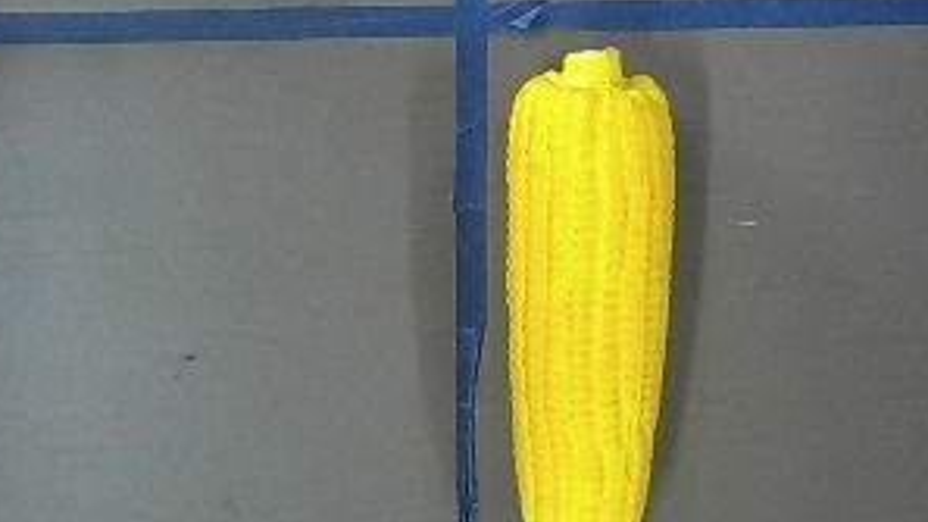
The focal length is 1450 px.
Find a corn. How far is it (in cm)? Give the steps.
Pixel: (588, 126)
Opposite edges: (510, 342), (663, 342)
Size in the image = 663 - 510 = 153 px
Real size ≈ 4.7 cm
Distance from the camera = focal length * real size / size in the image = 1450 * 4.7 / 153 = 44.5 cm
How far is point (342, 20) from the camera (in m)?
0.462
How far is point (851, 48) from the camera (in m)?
0.469
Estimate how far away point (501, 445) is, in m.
0.486
